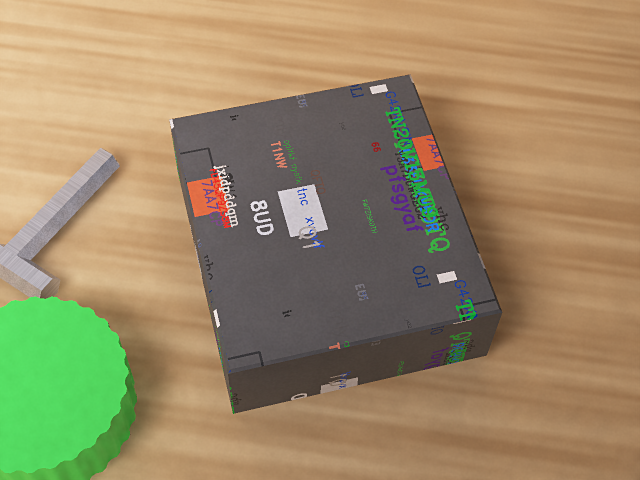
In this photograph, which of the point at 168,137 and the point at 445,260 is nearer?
the point at 445,260

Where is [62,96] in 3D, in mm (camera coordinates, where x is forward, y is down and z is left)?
(355, -48, 86)

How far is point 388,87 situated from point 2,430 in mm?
148

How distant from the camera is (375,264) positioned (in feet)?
0.957

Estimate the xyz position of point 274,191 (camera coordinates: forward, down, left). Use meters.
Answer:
(0.303, -0.014, 0.013)

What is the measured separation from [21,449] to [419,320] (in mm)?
108

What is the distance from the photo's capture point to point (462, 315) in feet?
0.932

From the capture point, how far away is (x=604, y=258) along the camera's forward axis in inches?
12.90

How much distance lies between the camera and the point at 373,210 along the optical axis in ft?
0.987

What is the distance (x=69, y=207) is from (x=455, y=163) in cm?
12.2

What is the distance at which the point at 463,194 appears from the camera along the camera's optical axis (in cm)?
33.9

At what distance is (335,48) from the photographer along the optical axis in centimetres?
36.9

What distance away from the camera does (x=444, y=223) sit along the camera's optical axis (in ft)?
0.981

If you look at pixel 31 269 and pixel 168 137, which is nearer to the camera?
pixel 31 269

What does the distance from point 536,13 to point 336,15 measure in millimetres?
71

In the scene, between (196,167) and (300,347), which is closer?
(300,347)

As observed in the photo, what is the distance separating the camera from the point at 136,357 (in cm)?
30.7
